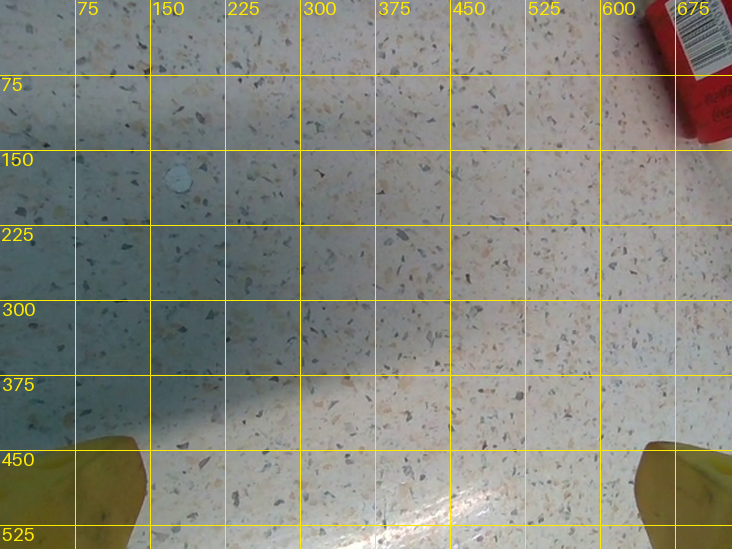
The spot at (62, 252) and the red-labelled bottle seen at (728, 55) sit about 24.5 centimetres from each other.
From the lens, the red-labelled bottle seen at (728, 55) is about 19.2 centimetres away.
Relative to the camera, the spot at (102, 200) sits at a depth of 13.8 centimetres.
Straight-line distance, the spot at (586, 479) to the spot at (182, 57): 20.5 centimetres.
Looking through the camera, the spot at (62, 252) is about 13.4 centimetres away.
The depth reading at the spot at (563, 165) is 19.9 centimetres.
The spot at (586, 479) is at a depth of 18.9 centimetres.
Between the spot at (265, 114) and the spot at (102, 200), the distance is 5.4 centimetres.
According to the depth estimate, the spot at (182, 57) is 15.0 centimetres from the camera.
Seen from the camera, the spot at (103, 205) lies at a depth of 13.8 centimetres.
